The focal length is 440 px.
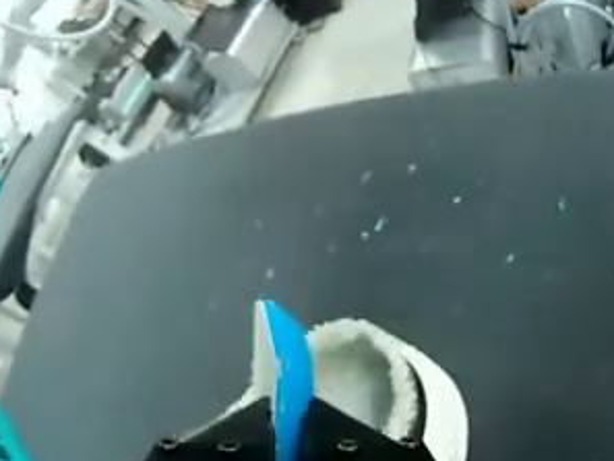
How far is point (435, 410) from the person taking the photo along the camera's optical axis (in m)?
0.129

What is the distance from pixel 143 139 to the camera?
108.59 inches

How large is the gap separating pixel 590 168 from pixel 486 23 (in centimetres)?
87.7

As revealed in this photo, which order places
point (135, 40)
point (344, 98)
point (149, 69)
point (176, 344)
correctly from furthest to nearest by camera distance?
point (135, 40) → point (149, 69) → point (344, 98) → point (176, 344)

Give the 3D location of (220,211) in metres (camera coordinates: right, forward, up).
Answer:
(-0.068, 0.338, 0.015)

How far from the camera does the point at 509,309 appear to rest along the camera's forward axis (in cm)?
16.8

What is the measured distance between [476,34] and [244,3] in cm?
146.3

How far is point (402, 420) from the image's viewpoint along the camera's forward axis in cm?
12.5

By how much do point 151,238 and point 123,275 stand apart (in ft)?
0.162

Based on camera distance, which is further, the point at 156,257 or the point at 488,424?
the point at 156,257

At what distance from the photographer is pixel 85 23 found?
2984 millimetres

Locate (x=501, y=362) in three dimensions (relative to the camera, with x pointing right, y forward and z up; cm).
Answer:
(7.9, 15.9, -5.2)

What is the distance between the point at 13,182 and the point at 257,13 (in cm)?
133.6

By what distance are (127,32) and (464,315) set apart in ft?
11.846

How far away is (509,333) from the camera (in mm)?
163

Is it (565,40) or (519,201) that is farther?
(565,40)

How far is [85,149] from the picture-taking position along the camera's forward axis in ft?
3.965

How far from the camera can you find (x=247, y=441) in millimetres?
88

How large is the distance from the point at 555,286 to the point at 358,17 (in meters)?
1.991

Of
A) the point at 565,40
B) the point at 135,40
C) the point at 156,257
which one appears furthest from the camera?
the point at 135,40

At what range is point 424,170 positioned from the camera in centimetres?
23.2

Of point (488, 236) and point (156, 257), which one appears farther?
point (156, 257)

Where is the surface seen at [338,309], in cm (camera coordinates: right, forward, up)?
(1.6, 22.3, -4.0)
